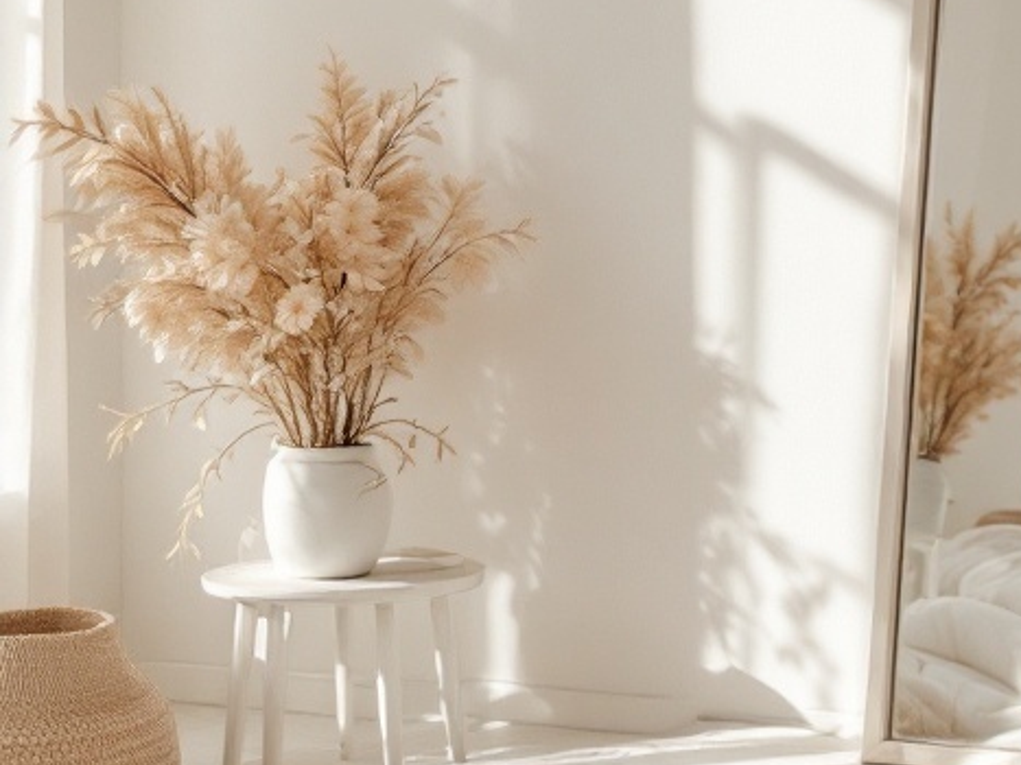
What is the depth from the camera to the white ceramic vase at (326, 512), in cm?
409.0
